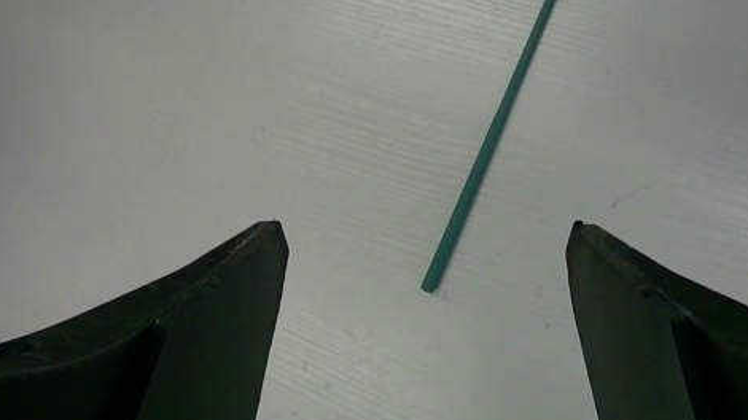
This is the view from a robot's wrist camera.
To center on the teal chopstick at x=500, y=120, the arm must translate right.
